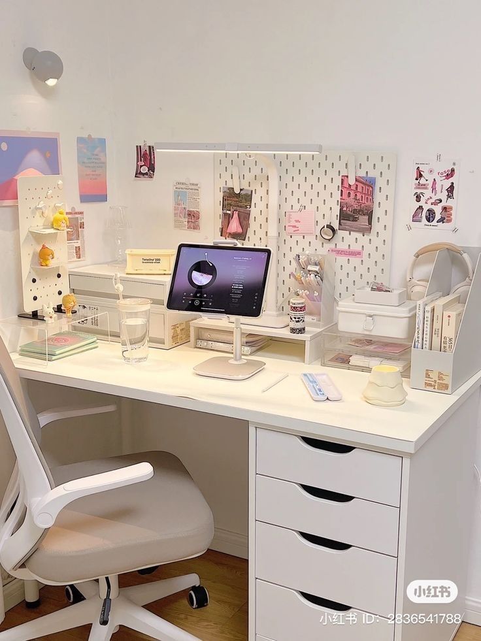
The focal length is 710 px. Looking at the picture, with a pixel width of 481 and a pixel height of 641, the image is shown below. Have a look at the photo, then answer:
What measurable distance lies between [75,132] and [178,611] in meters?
1.67

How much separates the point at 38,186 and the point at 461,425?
1.48m

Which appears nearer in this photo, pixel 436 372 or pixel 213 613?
pixel 436 372

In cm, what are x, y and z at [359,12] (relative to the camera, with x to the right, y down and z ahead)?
(36, -94, 218)

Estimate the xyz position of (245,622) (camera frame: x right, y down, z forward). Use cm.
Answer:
(2, 96, 227)

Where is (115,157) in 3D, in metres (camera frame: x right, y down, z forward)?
(-0.48, -0.62, 2.72)

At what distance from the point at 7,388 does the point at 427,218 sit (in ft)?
4.37

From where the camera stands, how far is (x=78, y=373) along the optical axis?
2070mm

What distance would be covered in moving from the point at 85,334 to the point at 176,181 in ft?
2.23

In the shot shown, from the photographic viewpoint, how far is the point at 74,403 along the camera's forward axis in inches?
103

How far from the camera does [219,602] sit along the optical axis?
2.38 m

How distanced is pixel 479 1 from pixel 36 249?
5.00 ft

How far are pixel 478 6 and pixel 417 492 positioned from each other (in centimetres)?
136

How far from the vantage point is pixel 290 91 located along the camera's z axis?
2.35 metres

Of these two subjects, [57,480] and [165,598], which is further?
[165,598]

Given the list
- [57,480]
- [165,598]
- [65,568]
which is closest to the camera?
[65,568]

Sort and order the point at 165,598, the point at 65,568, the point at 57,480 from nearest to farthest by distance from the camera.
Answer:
the point at 65,568 < the point at 57,480 < the point at 165,598

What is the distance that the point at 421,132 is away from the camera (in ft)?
7.07

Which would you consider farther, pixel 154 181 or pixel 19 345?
pixel 154 181

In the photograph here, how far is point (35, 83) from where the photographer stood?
2.33 metres

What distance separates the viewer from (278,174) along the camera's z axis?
2.35 metres

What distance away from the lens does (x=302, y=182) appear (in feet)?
7.77

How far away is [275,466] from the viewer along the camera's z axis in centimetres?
177
